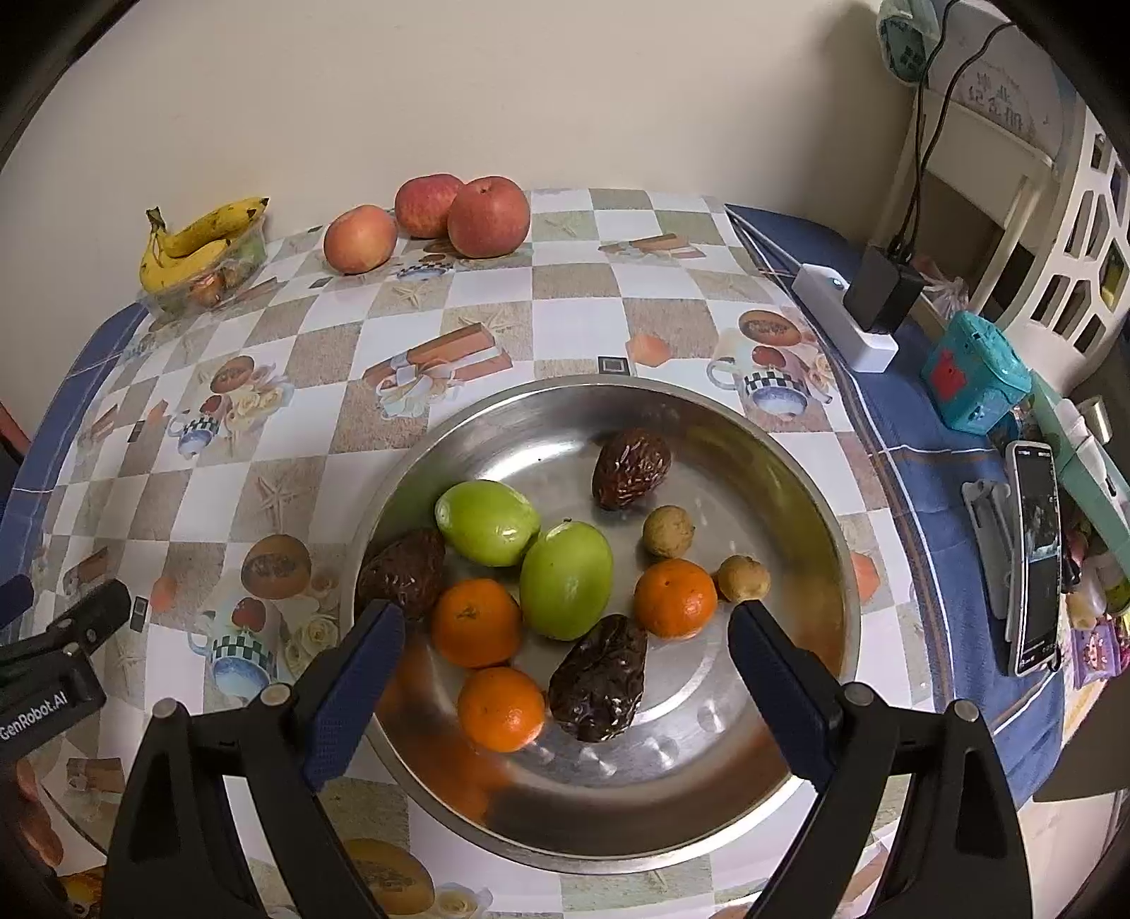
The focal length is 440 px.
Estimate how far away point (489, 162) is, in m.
0.395
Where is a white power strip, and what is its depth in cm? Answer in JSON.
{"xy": [821, 288], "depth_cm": 30.3}
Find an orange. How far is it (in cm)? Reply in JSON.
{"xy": [676, 598], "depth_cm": 17.1}
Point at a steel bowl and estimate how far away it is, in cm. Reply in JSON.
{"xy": [696, 770], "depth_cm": 15.5}
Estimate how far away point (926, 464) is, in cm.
23.7
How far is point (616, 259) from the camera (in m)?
0.346
